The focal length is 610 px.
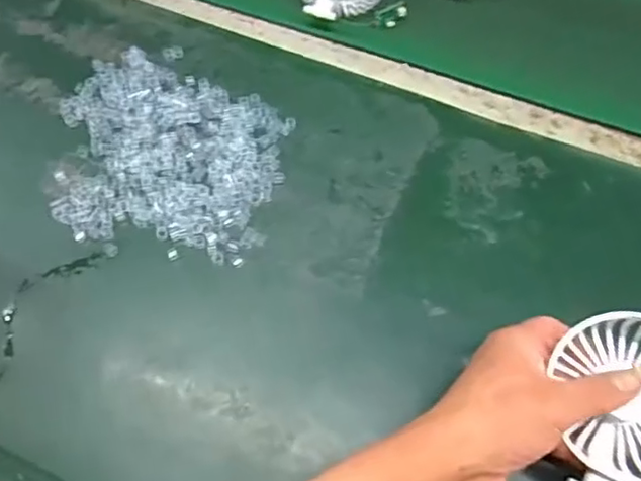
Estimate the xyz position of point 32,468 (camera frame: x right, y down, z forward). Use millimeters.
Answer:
(-183, 145, 385)

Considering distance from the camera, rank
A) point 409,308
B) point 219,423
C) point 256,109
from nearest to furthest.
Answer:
point 219,423 < point 409,308 < point 256,109

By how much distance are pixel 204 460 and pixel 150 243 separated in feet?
0.529

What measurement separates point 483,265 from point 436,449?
0.171 metres

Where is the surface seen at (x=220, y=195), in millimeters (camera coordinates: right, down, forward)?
(-78, -35, 474)

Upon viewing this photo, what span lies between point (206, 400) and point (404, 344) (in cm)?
14.2

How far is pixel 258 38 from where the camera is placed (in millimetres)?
558

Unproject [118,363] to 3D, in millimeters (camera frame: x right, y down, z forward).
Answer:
(-141, 86, 423)

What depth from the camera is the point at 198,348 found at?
1.407ft

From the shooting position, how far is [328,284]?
0.455 meters

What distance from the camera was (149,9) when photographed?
568 millimetres

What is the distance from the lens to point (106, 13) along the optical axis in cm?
56.4

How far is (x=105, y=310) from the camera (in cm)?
43.7

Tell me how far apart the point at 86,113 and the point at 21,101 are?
0.070 meters

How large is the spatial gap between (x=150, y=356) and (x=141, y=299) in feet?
0.140

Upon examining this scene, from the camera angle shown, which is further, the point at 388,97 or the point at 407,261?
the point at 388,97

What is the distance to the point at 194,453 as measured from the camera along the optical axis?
0.398m

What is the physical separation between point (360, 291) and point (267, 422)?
114 millimetres

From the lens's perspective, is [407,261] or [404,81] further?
[404,81]

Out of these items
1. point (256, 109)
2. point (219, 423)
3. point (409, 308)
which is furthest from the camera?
point (256, 109)

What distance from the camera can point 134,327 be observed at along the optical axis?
0.435 m

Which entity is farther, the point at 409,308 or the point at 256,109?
the point at 256,109

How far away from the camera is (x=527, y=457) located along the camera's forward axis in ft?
1.087
